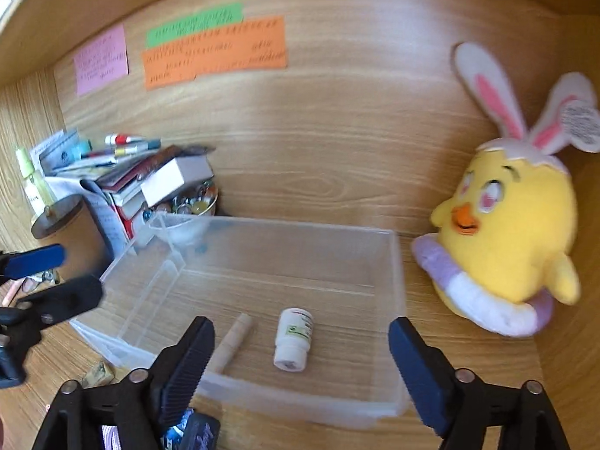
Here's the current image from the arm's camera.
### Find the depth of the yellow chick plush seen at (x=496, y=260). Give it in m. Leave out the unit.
0.166

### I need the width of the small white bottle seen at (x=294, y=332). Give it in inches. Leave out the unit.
1.1

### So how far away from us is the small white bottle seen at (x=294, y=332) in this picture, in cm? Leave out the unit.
20.7

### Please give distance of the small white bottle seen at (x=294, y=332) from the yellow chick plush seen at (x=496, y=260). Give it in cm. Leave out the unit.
17.1

